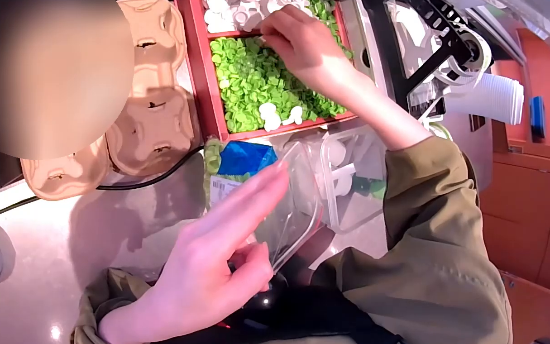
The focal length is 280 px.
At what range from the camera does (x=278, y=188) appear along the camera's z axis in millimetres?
179

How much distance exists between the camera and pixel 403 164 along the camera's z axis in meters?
0.298

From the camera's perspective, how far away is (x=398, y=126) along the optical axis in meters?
0.272

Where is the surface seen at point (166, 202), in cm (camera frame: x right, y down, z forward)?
(-13.4, 3.6, 32.8)

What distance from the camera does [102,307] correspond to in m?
0.246

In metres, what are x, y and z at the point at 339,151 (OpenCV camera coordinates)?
(0.097, -0.032, 0.414)

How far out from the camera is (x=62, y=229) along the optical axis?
10.09 inches

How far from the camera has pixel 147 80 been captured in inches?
11.00

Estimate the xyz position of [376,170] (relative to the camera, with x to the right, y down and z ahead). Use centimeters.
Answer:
(15.7, -0.5, 41.1)

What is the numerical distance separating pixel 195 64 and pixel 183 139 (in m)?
0.109

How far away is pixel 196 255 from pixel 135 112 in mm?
168

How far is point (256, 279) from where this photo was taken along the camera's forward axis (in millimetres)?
169

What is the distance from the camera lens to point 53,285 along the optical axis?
248 millimetres

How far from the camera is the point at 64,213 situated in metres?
0.258
